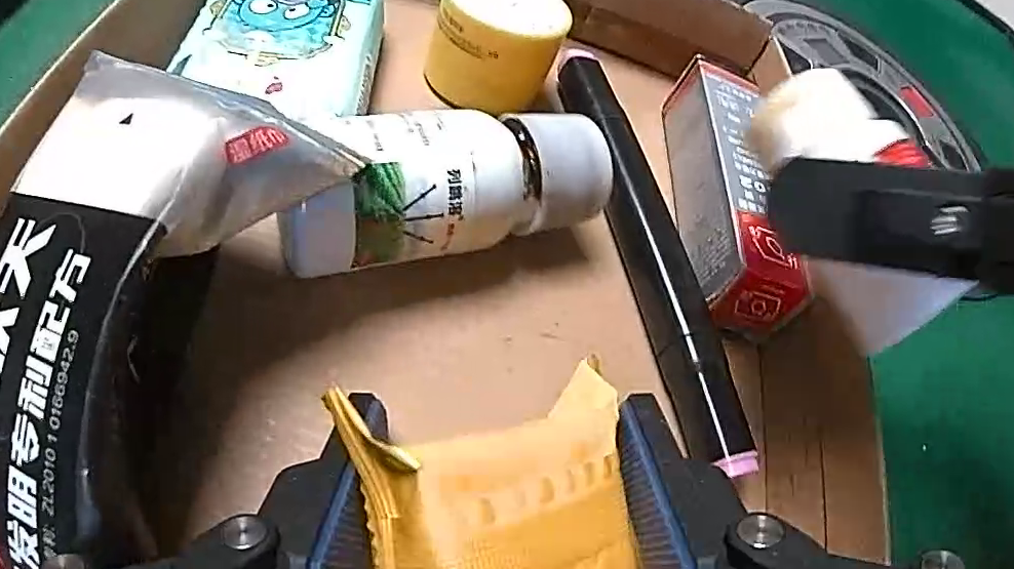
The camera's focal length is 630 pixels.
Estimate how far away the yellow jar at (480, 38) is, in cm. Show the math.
True size ≈ 3.7 cm
Edges: (433, 27), (556, 56)
Size in pixels = √((556 − 433)² + (56 − 27)²) = 126 px
Depth = focal length × true size / size in pixels = 630 × 3.7 / 126 = 18.5 cm
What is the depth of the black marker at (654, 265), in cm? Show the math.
True size ≈ 1.7 cm
Edges: (626, 276), (686, 254)
Size in pixels = √((686 − 626)² + (276 − 254)²) = 64 px
Depth = focal length × true size / size in pixels = 630 × 1.7 / 64 = 16.7 cm
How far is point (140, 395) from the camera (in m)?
0.10
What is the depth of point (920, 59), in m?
0.38
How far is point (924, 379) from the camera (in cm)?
19.2
